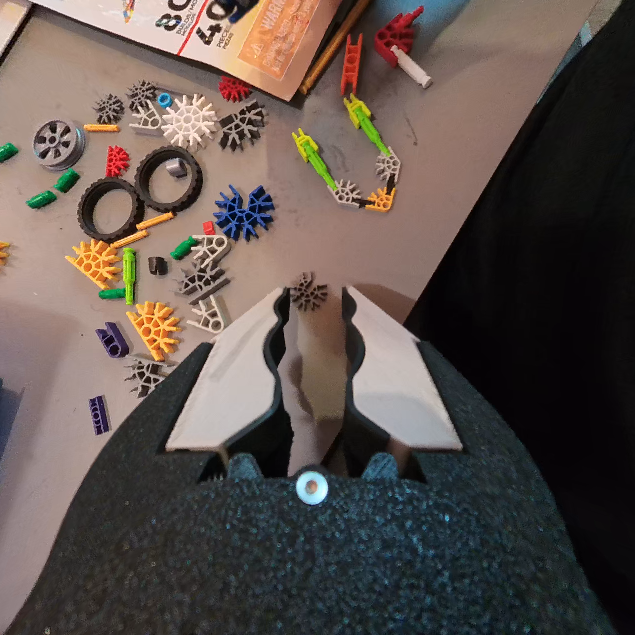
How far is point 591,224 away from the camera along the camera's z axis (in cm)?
12.1

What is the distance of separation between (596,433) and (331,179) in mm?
179

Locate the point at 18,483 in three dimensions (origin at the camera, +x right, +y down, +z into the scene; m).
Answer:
(-0.187, 0.104, 0.167)

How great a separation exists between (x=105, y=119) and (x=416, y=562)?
0.29m

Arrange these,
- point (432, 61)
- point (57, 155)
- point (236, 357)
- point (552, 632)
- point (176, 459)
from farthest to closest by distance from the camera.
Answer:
point (57, 155), point (432, 61), point (236, 357), point (176, 459), point (552, 632)

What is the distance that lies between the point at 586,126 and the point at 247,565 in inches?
8.74

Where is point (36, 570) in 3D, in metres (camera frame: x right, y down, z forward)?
(-0.168, 0.151, 0.159)

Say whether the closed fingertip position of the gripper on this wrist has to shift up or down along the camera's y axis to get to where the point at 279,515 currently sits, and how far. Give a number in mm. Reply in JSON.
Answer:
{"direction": "down", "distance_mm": 51}

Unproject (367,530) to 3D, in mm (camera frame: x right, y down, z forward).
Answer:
(9, 36, 45)

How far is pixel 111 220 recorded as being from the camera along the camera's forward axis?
182mm

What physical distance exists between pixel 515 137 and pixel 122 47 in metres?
0.28

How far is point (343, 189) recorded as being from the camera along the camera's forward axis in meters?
0.16

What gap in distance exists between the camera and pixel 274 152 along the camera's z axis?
6.85 inches

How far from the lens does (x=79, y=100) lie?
19.7 cm

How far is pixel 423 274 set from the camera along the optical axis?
154 mm

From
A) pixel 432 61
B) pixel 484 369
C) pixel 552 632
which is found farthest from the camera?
pixel 432 61

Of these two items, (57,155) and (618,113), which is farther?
(57,155)

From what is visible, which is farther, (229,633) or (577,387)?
(577,387)

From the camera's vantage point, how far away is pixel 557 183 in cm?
13.6

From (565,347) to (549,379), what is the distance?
1.7 centimetres

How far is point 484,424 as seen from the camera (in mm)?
67

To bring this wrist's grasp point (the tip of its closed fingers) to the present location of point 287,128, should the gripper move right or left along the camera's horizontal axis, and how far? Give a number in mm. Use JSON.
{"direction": "left", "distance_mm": 20}

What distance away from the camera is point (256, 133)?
173 millimetres

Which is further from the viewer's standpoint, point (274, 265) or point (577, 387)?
point (274, 265)

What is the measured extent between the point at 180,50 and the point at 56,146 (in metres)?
0.11

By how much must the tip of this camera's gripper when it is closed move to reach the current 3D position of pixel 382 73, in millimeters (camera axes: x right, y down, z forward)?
(42, -141, 20)

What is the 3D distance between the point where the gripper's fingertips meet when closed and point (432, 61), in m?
0.16
